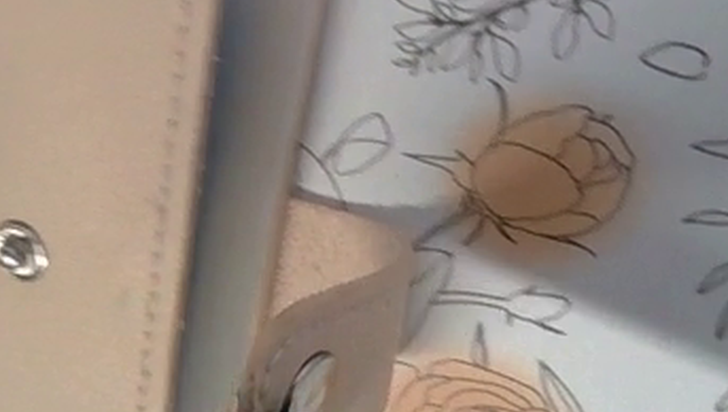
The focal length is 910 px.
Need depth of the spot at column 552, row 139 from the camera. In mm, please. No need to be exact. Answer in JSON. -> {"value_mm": 115}
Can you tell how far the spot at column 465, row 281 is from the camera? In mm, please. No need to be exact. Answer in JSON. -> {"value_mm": 123}
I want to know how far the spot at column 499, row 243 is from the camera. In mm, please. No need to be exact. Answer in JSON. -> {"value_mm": 120}
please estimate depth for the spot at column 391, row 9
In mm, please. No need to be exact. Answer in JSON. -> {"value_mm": 118}
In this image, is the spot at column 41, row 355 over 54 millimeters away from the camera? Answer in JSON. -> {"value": true}
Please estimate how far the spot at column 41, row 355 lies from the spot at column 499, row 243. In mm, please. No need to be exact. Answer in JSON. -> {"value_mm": 66}
